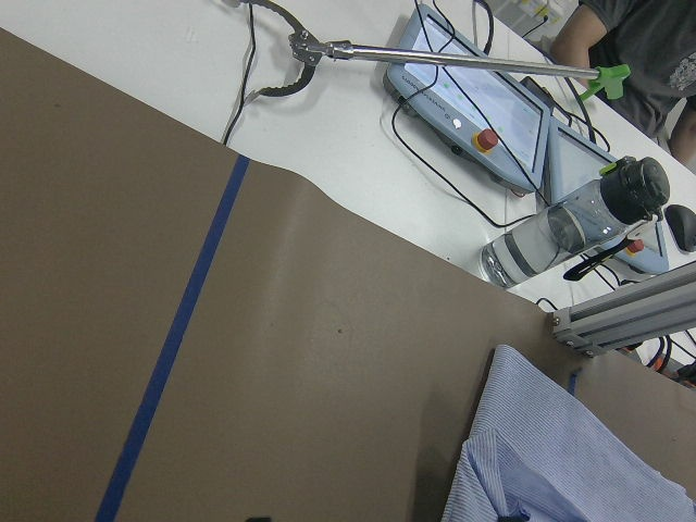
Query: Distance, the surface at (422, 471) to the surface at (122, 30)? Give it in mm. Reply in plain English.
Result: Measured in 3D, the distance from the surface at (422, 471) to the surface at (122, 30) is 530 millimeters.
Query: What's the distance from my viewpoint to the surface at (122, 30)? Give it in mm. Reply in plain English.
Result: The range from the camera to the surface at (122, 30) is 539 millimeters.
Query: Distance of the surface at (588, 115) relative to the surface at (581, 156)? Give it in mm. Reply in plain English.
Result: The real-world distance between the surface at (581, 156) and the surface at (588, 115) is approximately 216 millimeters.
